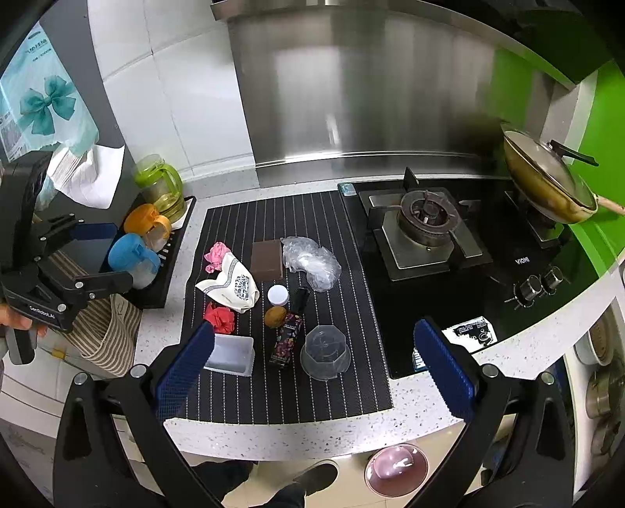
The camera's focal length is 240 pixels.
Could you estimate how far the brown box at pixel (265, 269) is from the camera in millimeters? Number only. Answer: 362
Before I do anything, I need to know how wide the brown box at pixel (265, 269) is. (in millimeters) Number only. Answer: 49
